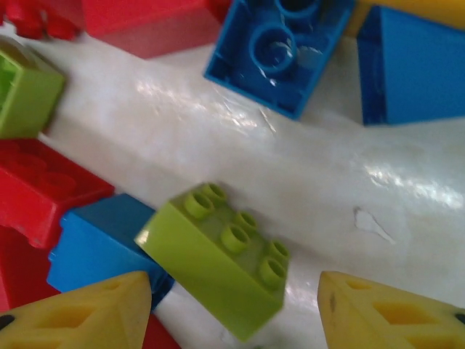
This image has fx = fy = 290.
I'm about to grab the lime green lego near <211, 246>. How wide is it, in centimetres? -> Around 5 centimetres
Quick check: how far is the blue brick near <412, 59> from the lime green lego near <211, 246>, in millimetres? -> Around 72 millimetres
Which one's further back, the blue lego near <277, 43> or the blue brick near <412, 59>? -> The blue lego
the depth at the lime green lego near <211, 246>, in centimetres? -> Around 9 centimetres
